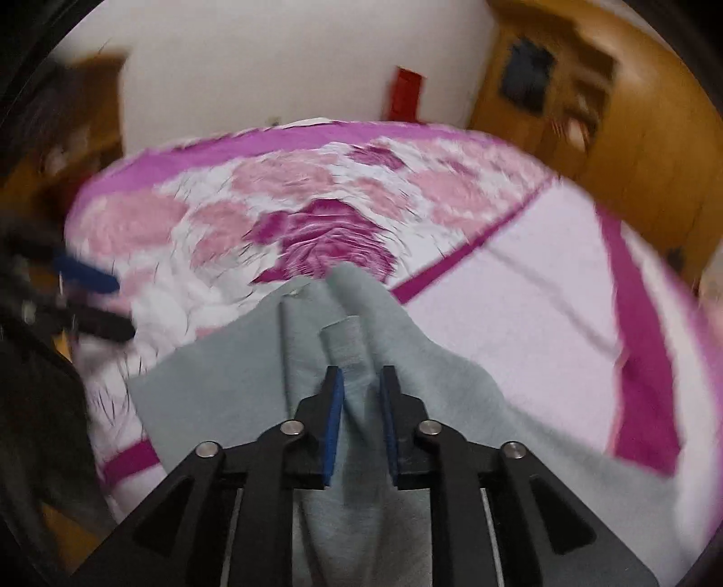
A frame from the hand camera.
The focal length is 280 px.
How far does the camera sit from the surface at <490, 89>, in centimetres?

The surface at <490, 89> is at a depth of 219.8 cm.

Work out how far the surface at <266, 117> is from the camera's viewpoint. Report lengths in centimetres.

The distance from the camera to the surface at <266, 117> is 121.0 cm.

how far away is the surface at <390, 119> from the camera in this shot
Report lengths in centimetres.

Looking through the camera, the surface at <390, 119> is about 175.4 cm away.

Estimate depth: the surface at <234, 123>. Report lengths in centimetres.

Seen from the camera, the surface at <234, 123> lies at a depth of 110.8 cm.

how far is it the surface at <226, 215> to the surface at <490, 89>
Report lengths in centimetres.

As the crow flies, the surface at <226, 215> to the surface at <490, 89> is 344.7 cm.

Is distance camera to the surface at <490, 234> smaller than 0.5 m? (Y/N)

Y

